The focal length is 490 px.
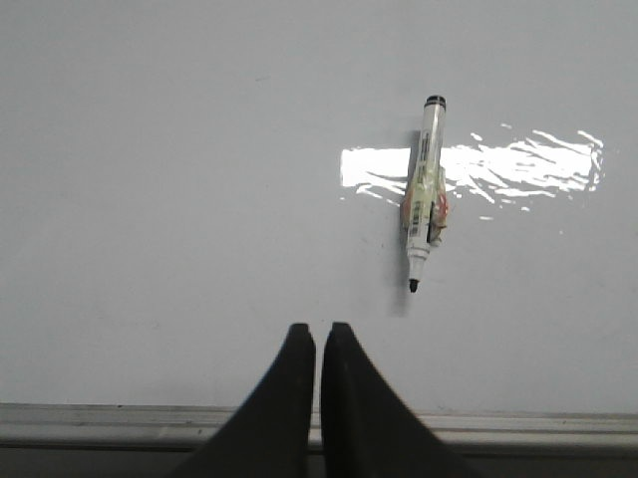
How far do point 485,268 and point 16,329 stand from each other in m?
0.298

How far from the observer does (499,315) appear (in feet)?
1.028

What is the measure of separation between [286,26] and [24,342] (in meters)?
0.292

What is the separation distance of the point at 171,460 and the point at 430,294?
181mm

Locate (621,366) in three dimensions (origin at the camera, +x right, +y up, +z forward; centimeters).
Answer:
(18.4, -9.0, 30.3)

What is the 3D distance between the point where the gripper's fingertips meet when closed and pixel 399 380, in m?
0.198

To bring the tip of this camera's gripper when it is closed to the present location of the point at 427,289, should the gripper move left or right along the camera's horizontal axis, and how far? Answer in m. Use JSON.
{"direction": "right", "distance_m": 0.070}

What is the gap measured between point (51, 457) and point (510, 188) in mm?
331

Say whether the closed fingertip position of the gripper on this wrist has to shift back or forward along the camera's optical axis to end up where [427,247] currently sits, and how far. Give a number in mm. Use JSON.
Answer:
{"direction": "forward", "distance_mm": 185}

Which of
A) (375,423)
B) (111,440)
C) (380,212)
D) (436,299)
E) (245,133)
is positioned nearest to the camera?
(375,423)

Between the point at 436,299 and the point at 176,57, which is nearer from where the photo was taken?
the point at 436,299

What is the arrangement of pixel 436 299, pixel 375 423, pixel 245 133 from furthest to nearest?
pixel 245 133 > pixel 436 299 > pixel 375 423

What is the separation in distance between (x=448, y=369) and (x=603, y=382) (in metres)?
0.094

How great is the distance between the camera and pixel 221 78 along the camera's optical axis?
37.8 cm

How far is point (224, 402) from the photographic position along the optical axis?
0.292m

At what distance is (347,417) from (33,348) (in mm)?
291

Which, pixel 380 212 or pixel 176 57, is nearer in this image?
pixel 380 212

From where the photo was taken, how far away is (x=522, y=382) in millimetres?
298

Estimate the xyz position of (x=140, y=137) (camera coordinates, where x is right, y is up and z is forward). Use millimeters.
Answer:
(-130, 59, 357)

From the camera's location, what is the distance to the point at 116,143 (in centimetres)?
35.5

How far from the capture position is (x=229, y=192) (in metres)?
0.342

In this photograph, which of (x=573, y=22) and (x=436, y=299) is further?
(x=573, y=22)

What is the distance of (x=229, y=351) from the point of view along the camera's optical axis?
0.993ft

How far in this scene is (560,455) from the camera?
0.923 feet

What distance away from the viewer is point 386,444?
0.068 m

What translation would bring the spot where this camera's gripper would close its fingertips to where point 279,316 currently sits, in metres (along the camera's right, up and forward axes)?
(-0.025, -0.028, 0.194)

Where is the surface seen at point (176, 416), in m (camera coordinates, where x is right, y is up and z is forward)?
(-0.083, -0.115, 0.289)
